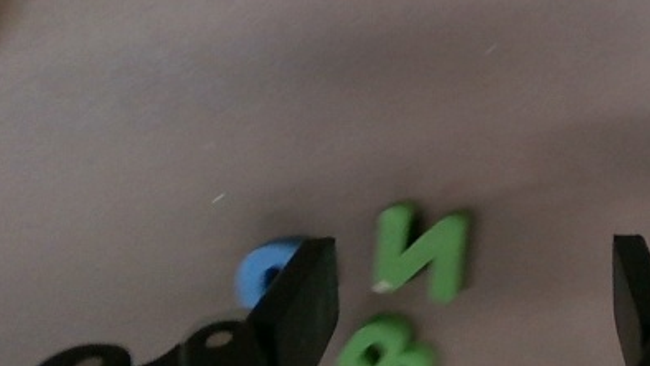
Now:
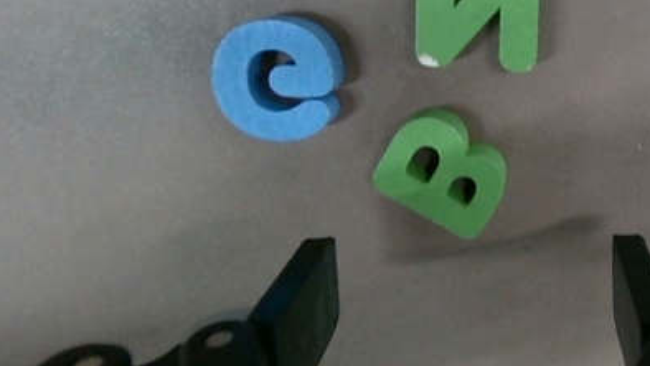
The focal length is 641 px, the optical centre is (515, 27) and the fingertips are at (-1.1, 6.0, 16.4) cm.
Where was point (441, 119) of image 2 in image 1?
[389, 324]
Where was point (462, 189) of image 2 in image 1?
out of view
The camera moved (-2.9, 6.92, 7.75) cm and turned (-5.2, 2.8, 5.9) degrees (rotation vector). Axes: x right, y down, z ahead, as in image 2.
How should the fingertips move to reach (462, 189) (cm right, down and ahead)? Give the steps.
Match in image 1: out of view, so can't triangulate
Depth by eye ~ 16.4 cm
Right of the camera = (x - centre x) * depth / focal length = (462 - 515) * 16.4 / 641 = -1.4 cm
Down from the camera = (y - centre y) * depth / focal length = (189 - 27) * 16.4 / 641 = 4.1 cm
From the fingertips = (right, down, depth) - fingertips = (-1.4, 4.1, 16.4) - (-1.1, 6.0, 16.4) = (-0.3, -1.9, 0.0) cm
Between the fingers? maybe
